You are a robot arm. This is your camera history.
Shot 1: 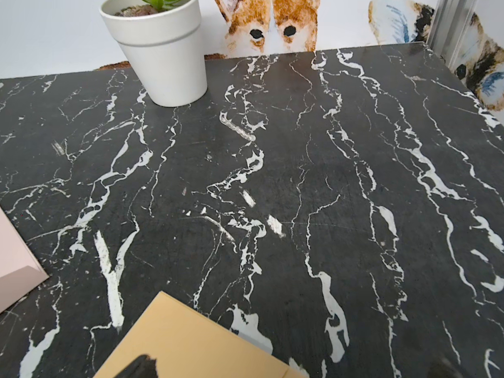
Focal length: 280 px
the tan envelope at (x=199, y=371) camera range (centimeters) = 15
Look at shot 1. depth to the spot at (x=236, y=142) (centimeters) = 28
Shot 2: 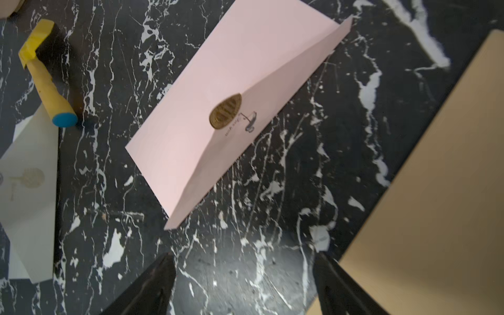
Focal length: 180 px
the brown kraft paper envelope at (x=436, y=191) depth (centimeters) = 11
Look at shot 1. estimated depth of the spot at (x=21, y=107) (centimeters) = 38
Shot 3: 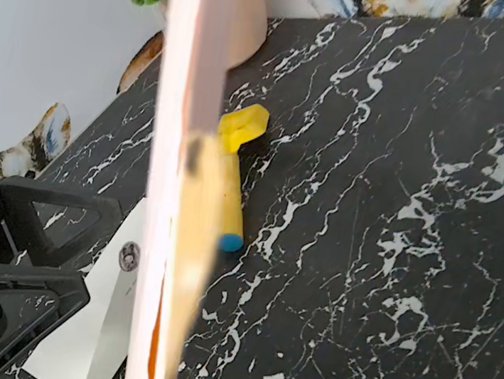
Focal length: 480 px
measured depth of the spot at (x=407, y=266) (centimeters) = 38
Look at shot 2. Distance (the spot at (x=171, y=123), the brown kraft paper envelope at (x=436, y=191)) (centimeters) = 22
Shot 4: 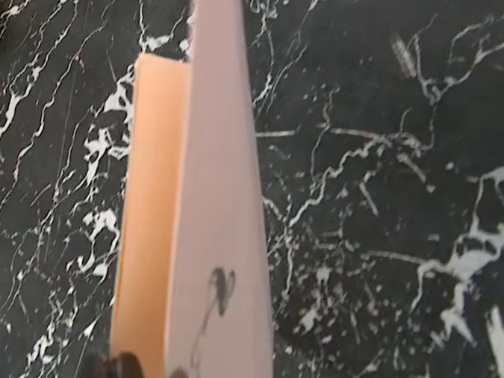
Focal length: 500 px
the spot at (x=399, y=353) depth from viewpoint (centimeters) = 28
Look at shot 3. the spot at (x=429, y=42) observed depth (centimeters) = 57
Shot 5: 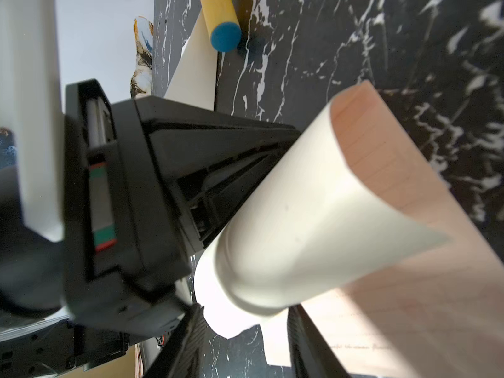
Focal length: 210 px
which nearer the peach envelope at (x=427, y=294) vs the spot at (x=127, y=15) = peach envelope at (x=427, y=294)
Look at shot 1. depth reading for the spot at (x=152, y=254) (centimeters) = 21
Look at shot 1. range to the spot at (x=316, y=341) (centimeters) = 16
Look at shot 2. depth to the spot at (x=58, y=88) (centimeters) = 26
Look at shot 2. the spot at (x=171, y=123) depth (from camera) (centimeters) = 19
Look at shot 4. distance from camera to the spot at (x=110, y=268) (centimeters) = 32
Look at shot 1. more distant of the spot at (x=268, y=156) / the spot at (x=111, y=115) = spot at (x=111, y=115)
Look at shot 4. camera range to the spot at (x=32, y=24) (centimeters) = 40
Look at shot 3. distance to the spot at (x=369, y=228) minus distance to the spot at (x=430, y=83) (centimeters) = -10
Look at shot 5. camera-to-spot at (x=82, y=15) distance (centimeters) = 42
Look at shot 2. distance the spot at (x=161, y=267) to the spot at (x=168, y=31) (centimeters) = 23
